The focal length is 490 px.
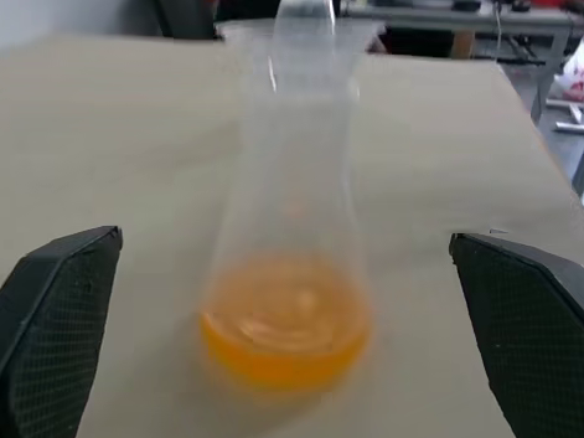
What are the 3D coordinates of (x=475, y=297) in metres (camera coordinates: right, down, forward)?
(0.035, 0.015, 0.096)

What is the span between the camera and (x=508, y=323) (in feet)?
0.273

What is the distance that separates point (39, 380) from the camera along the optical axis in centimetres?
6.1

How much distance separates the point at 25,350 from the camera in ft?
0.190

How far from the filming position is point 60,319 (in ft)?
0.222

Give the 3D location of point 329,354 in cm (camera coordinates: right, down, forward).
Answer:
(1.7, 6.5, 23.5)

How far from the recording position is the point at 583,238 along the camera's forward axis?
1.192ft

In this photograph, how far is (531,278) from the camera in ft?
0.256

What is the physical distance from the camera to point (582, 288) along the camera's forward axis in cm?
7.3

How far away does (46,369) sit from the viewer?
0.207ft

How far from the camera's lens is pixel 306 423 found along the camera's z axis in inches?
8.57
